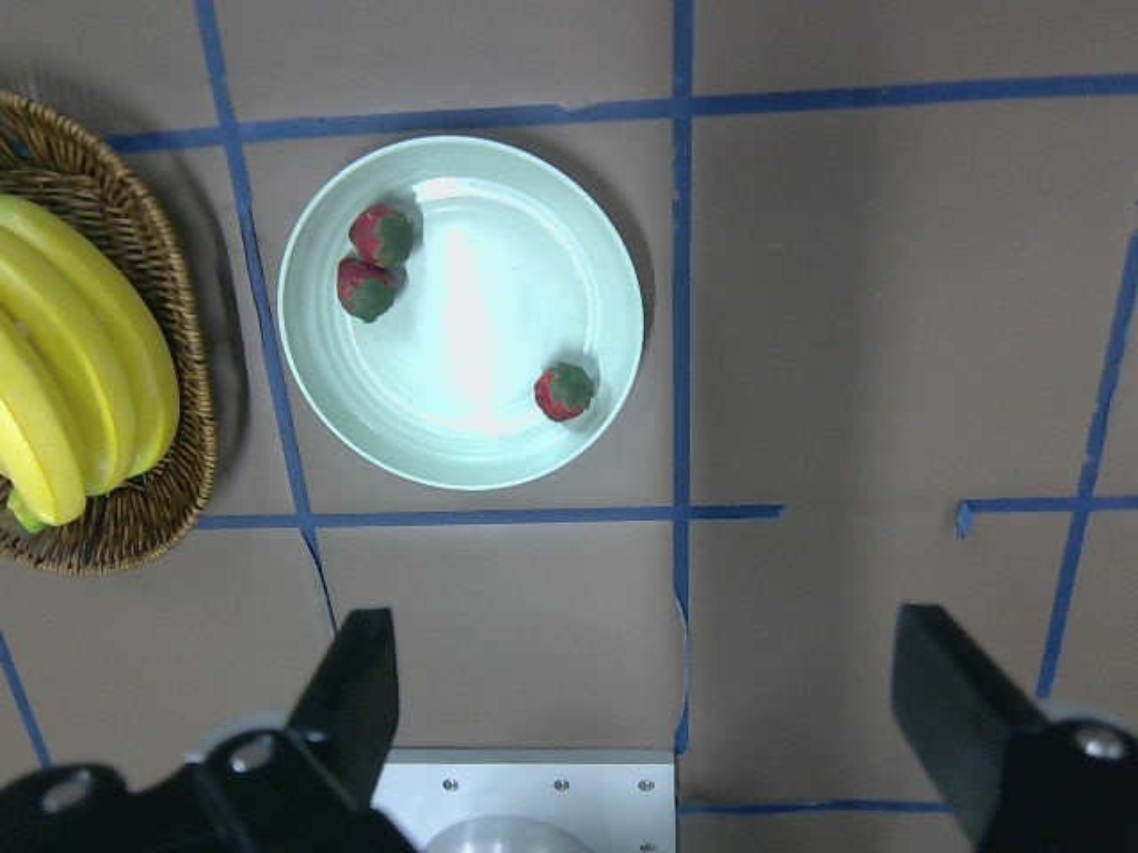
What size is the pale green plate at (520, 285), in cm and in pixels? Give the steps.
Real span ≈ 19.6 cm
Edges: (329, 182), (590, 443)
Span in pixels = sqrt((590 - 329)^2 + (443 - 182)^2) = 369 px
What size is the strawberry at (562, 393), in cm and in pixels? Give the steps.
Real span ≈ 3.1 cm
Edges: (544, 412), (584, 372)
Span in pixels = sqrt((584 - 544)^2 + (412 - 372)^2) = 57 px
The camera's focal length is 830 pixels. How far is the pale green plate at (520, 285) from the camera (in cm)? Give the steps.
Distance from the camera = focal length * real span / span in pixels = 830 * 19.6 / 369 = 44.1 cm
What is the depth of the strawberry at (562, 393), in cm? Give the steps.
Distance from the camera = focal length * real span / span in pixels = 830 * 3.1 / 57 = 45.1 cm
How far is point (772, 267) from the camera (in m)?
0.452
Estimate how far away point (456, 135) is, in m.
0.434
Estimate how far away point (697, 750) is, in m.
0.590
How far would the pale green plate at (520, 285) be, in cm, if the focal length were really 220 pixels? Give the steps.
Distance from the camera = focal length * real span / span in pixels = 220 * 19.6 / 369 = 11.7 cm
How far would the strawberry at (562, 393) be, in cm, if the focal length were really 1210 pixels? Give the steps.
Distance from the camera = focal length * real span / span in pixels = 1210 * 3.1 / 57 = 65.8 cm
